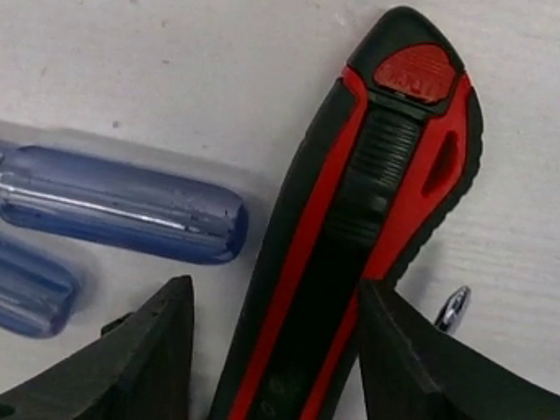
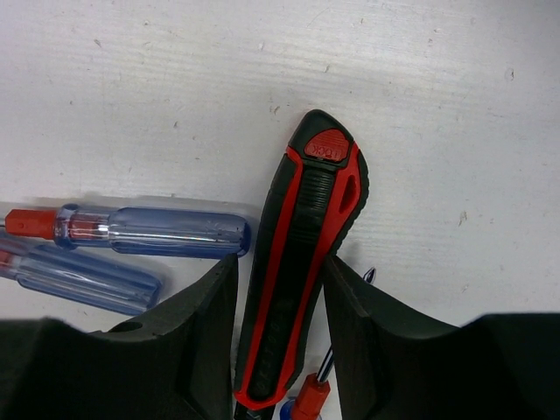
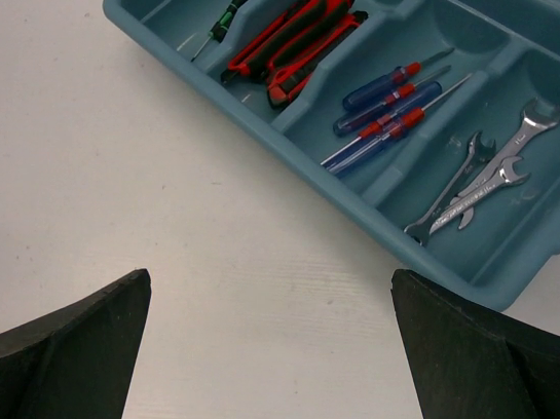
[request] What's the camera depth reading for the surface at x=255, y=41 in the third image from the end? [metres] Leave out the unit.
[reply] 0.155
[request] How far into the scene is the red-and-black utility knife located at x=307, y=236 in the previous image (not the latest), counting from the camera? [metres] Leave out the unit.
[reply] 0.141
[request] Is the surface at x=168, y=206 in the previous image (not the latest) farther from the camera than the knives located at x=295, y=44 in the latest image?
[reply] no
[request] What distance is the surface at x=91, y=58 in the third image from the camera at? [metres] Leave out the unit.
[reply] 0.547
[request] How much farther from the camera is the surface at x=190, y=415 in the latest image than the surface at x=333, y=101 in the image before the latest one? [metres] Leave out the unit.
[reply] 0.221
